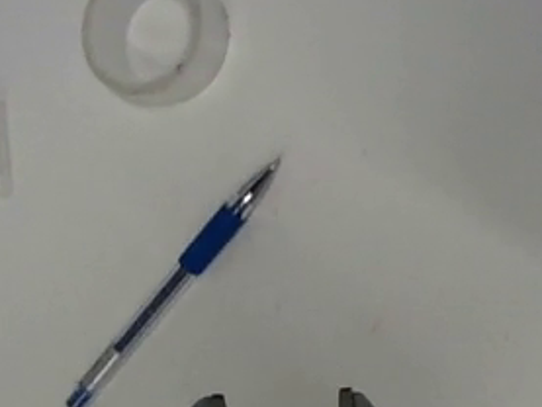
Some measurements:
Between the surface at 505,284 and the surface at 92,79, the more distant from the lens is the surface at 92,79.
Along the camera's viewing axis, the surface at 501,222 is 0.244 m out.
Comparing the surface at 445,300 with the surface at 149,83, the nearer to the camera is the surface at 445,300.
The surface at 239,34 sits 0.288 m from the camera.
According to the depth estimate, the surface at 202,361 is 0.292 m from the camera.
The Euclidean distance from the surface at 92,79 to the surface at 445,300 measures 0.164 m.
